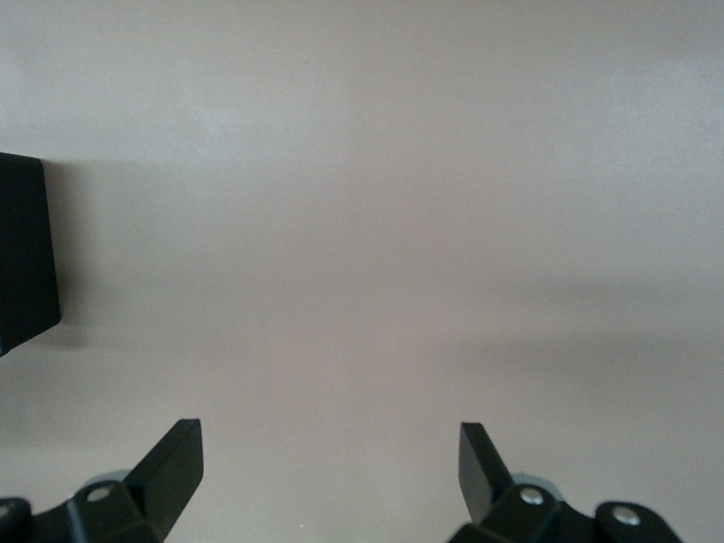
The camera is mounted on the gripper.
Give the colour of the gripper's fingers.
Black
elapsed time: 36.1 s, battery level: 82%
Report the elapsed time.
36.1 s
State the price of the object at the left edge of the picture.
Can't tell from the photo
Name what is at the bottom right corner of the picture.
A gripper finger
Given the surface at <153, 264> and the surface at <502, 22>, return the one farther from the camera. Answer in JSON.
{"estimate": "surface at <153, 264>"}
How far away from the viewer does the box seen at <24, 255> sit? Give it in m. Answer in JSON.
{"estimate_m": 0.526}
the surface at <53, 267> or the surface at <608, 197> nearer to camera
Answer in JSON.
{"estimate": "surface at <608, 197>"}
